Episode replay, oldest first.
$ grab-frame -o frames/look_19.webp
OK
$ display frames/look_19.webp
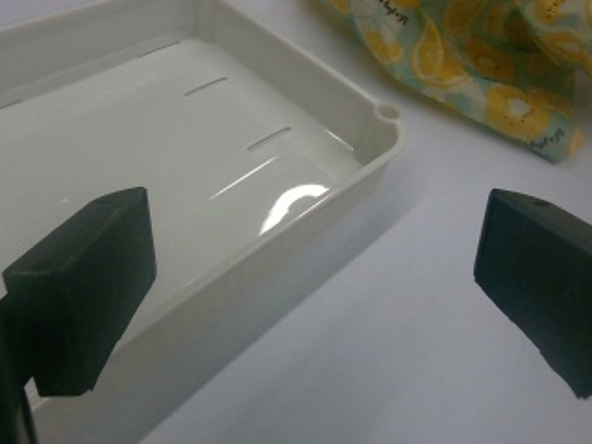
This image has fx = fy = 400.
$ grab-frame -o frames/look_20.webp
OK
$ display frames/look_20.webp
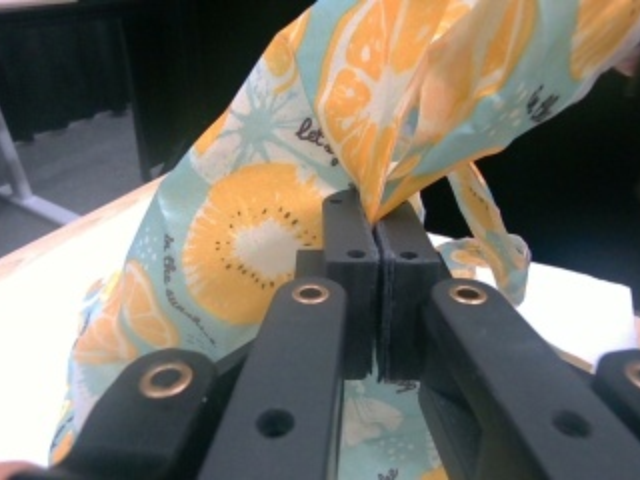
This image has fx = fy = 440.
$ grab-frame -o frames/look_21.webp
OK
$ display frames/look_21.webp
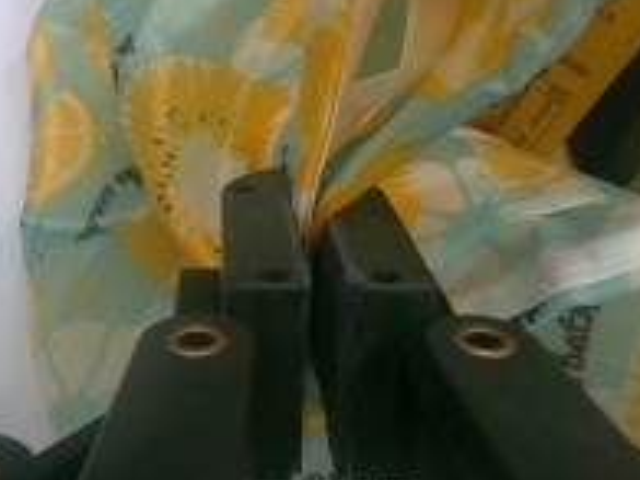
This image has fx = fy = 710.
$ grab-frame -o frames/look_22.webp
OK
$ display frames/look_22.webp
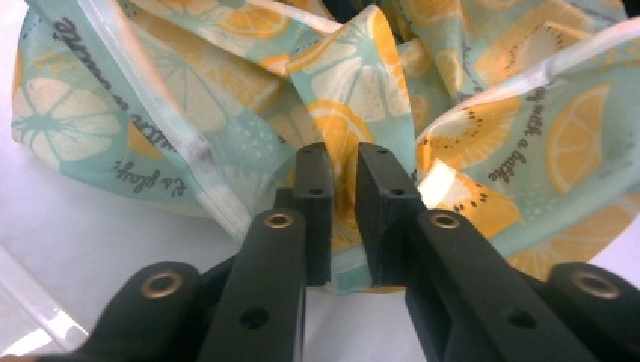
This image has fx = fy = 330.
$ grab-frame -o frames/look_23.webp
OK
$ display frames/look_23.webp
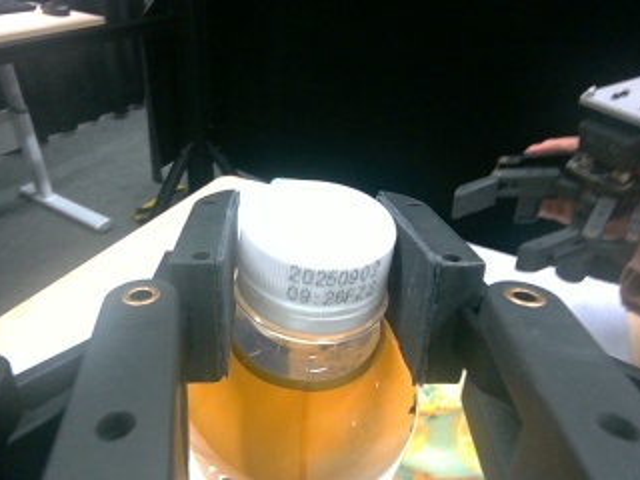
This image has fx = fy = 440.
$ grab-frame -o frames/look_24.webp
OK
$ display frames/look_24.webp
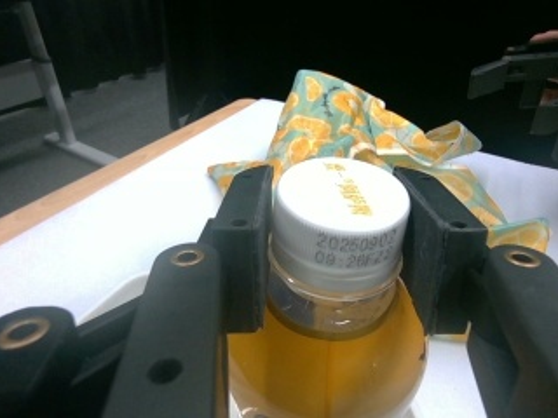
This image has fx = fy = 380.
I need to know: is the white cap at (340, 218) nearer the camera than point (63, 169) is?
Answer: Yes.
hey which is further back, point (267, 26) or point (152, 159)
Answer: Point (267, 26).
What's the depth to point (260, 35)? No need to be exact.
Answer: 134 centimetres.
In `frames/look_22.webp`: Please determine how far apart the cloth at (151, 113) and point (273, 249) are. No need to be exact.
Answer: 6 centimetres.
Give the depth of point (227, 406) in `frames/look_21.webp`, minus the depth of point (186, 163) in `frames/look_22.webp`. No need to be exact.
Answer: -3 centimetres.
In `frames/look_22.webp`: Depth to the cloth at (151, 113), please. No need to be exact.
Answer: 9 centimetres.
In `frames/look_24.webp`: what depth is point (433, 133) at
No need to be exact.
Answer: 42 centimetres.
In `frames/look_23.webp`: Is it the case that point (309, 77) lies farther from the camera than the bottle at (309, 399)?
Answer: Yes.
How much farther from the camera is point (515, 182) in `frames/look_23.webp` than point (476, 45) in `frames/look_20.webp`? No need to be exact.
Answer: 27 centimetres.
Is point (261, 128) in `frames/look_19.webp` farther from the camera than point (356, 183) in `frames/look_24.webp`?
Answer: Yes.
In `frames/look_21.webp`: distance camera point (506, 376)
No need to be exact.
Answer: 7 centimetres.
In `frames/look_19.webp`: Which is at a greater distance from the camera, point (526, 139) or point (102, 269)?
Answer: Point (526, 139).
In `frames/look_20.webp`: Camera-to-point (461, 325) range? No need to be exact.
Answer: 7 centimetres.
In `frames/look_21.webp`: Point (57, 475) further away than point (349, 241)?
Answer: No.
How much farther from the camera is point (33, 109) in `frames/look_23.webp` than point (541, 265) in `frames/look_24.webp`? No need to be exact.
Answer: 188 centimetres.
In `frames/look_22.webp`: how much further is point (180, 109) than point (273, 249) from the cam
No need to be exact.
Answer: 3 centimetres.
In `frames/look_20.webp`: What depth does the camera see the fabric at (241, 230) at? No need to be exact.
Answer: 14 centimetres.
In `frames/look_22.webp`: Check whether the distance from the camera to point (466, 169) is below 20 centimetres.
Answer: Yes.
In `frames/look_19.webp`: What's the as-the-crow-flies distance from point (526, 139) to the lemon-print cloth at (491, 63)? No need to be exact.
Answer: 6 centimetres.
